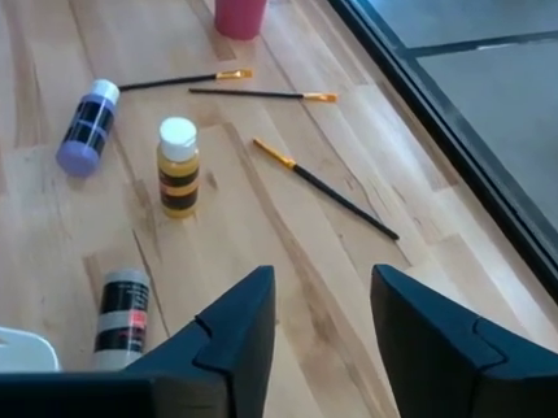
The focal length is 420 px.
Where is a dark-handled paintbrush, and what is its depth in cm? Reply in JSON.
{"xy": [313, 96], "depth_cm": 50.5}
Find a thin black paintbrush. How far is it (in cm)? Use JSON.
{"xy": [287, 161], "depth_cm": 43.9}
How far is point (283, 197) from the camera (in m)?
0.42
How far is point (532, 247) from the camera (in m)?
0.44
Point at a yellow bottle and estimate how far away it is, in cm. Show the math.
Position in the image: (178, 153)
Endpoints: (158, 167), (197, 167)
Apparent size = 197 - 158 = 39 px
Actual size: about 3.0 cm
Depth = focal length * actual size / apparent size = 420 * 3.0 / 39 = 32.3 cm
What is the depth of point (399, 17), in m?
2.24
